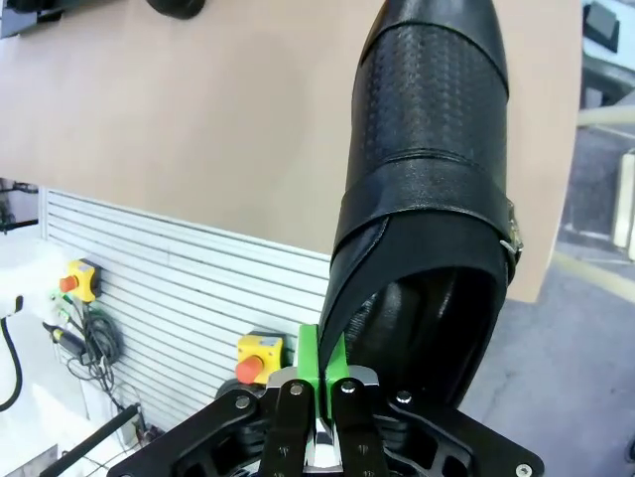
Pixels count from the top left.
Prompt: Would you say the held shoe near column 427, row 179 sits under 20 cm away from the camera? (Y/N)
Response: Y

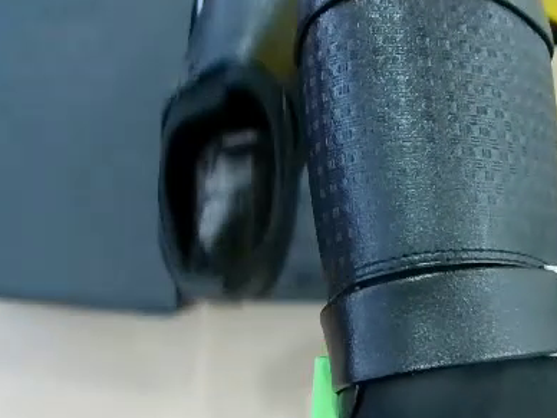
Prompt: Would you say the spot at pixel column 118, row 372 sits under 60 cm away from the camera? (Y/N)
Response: Y

